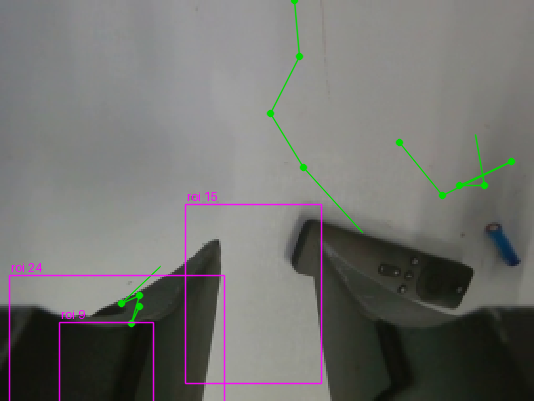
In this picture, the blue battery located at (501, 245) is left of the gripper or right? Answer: Right.
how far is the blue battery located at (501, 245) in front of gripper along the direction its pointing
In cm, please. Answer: Around 6.1cm.
